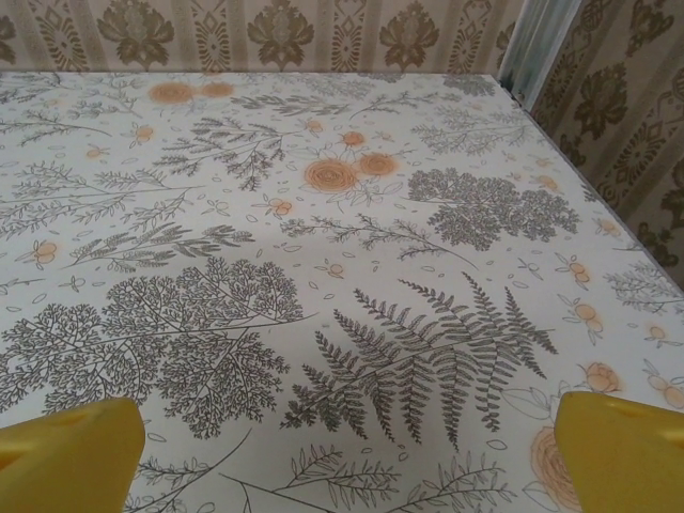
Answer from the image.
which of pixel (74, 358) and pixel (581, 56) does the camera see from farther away Pixel (581, 56)
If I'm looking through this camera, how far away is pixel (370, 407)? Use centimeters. 20.5 cm
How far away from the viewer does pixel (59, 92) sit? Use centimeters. 36.4 cm
